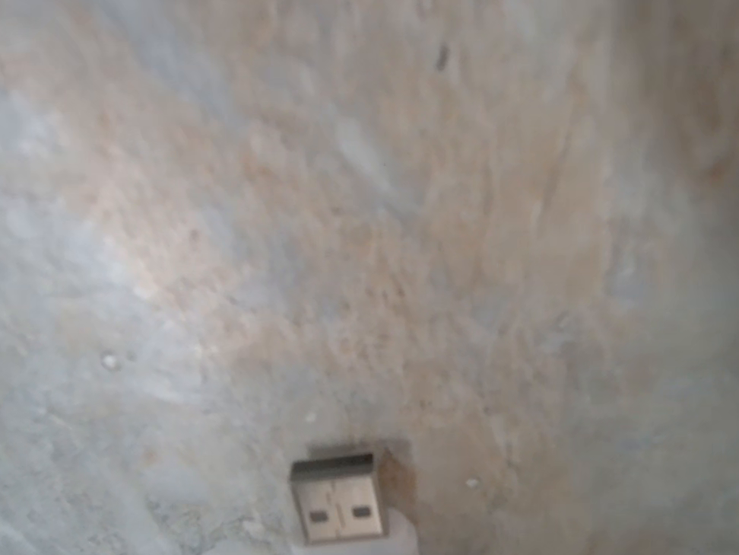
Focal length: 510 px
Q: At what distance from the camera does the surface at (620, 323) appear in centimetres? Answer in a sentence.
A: The distance between the lens and the surface at (620, 323) is 6.6 cm.
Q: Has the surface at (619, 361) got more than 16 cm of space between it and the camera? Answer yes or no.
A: no
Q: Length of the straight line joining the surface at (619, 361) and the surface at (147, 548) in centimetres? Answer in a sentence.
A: The real-world distance between the surface at (619, 361) and the surface at (147, 548) is approximately 7.9 cm.
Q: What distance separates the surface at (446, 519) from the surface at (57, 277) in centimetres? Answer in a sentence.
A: The surface at (446, 519) and the surface at (57, 277) are 6.4 cm apart.
